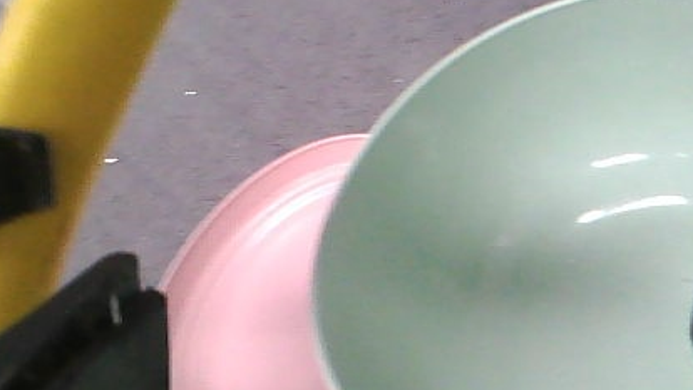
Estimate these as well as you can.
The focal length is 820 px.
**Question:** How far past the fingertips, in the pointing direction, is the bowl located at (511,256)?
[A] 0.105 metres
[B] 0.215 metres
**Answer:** [B] 0.215 metres

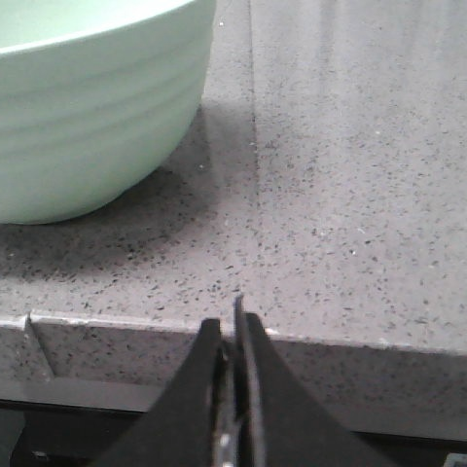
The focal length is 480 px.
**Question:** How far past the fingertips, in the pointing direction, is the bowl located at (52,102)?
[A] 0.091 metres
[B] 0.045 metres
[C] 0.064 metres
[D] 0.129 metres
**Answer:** [C] 0.064 metres

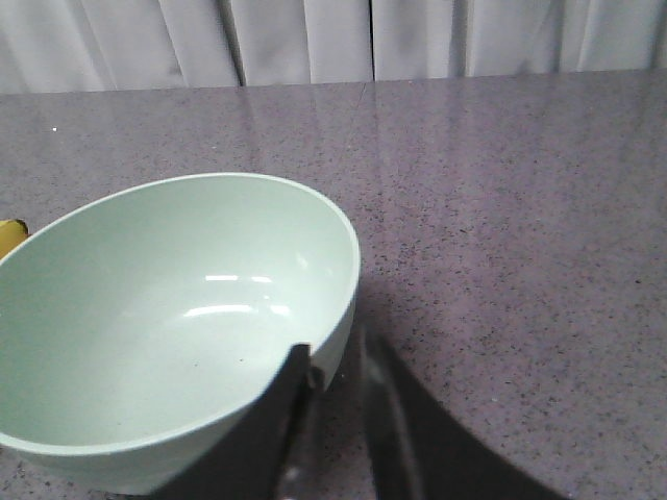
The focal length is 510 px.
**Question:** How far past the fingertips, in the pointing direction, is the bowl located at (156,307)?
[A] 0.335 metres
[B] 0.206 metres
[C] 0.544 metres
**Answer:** [B] 0.206 metres

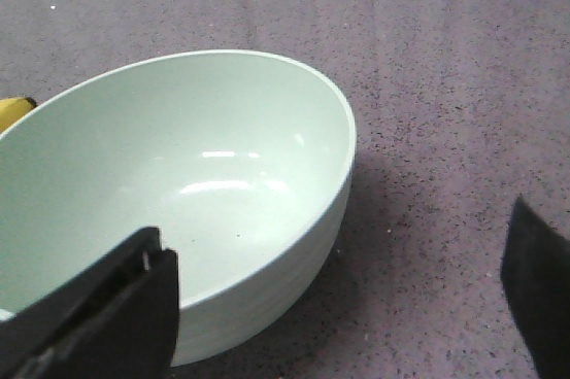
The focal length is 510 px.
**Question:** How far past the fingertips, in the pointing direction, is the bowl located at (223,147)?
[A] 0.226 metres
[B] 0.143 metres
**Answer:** [A] 0.226 metres

